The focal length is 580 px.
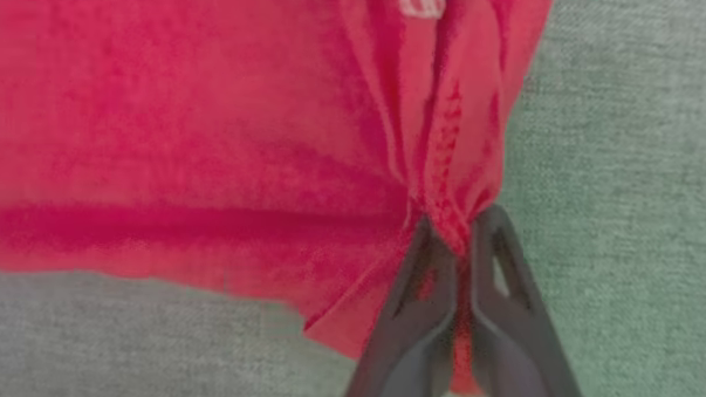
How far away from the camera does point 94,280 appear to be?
5.16 inches

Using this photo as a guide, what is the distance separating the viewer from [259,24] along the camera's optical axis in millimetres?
105

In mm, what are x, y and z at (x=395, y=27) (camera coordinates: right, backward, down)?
(7, -95, -29)

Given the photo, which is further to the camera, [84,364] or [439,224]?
[84,364]

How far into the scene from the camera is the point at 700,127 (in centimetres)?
10.3

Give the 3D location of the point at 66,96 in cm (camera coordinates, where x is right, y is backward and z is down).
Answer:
(-5.3, -11.5, -1.9)

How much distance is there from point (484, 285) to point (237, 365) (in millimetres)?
69

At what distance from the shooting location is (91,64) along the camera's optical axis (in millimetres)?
113

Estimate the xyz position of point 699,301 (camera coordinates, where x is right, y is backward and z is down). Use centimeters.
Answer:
(7.0, -11.2, 2.2)

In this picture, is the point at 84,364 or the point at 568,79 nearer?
the point at 568,79

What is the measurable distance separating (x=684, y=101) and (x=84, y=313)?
0.426 feet

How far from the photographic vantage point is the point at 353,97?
0.105 m

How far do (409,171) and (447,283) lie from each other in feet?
0.076

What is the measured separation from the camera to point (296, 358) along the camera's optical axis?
12.9cm

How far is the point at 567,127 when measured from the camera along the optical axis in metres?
0.107

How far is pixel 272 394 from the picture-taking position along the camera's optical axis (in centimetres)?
13.1

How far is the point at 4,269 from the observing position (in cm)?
13.0

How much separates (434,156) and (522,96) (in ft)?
0.086

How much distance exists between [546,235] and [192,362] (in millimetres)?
78

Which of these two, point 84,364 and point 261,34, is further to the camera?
point 84,364

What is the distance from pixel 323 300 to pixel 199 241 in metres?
0.026
